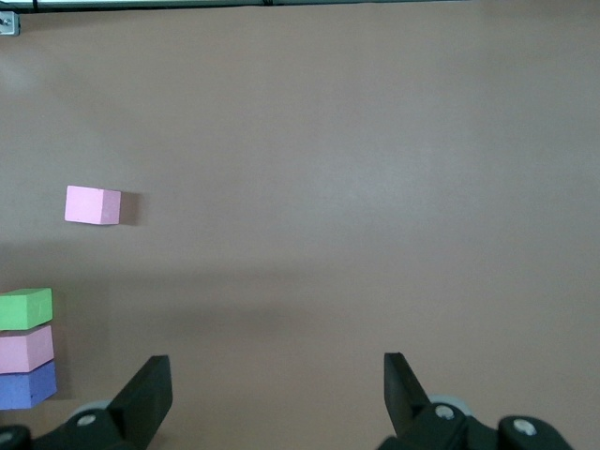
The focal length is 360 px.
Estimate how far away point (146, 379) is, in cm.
12.7
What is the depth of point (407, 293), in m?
0.647
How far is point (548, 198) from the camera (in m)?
0.632
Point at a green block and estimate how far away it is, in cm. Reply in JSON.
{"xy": [25, 308], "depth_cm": 61.2}
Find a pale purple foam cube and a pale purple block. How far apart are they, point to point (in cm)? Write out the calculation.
Pale purple foam cube: pixel (90, 205), depth ~ 60.4 cm
Pale purple block: pixel (25, 351), depth ~ 61.5 cm
Gap across the image ~ 27.5 cm
Depth gap = 61.5 - 60.4 = 1.1 cm
Straight-line distance = sqrt(gap across the image**2 + depth gap**2) = sqrt(27.5**2 + 1.1**2) = 27.5 cm
